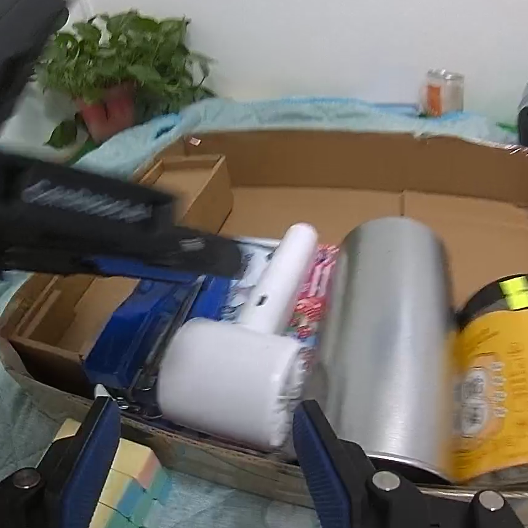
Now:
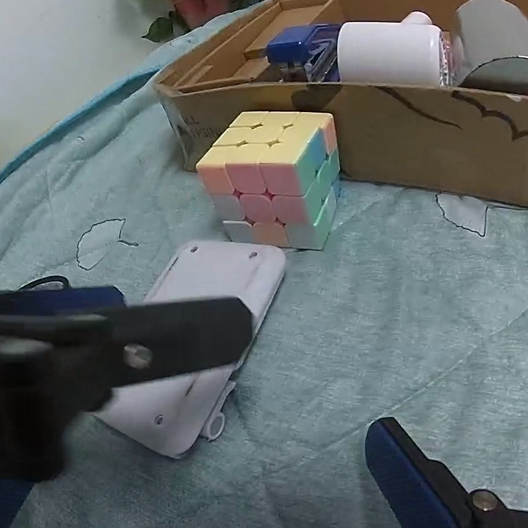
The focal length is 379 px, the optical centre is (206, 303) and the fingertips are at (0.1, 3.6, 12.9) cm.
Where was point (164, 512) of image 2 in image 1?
out of view
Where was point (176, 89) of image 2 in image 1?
[13, 343]
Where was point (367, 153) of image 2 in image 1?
[198, 465]
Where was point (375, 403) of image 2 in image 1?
out of view
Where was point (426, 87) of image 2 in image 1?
[247, 456]
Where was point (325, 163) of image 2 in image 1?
[143, 495]
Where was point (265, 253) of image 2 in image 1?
out of view
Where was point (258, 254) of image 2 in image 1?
out of view
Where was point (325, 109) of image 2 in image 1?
[144, 441]
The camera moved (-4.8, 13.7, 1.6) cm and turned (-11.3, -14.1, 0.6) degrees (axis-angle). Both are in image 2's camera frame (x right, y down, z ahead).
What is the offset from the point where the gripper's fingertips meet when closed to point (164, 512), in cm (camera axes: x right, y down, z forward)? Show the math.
Same point in image 1: out of view, so can't triangulate
Depth ≈ 13.4 cm
Right of the camera ≈ -1.7 cm
Down from the camera ≈ 8.4 cm
Offset = (right, down, depth) − fingertips = (-1.7, 8.4, 13.4) − (0.1, 3.6, 12.9) = (-1.8, 4.8, 0.5) cm
Between the fingers? no
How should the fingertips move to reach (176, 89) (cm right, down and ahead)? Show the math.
Same point in image 1: (13, 343)
Lens distortion: too large to triangulate
Depth ≈ 25.0 cm
Right of the camera ≈ -2.2 cm
Down from the camera ≈ -16.0 cm
Offset = (right, down, depth) − fingertips = (-2.2, -16.0, 25.0) − (0.1, 3.6, 12.9) = (-2.3, -19.6, 12.1) cm
Between the fingers? no
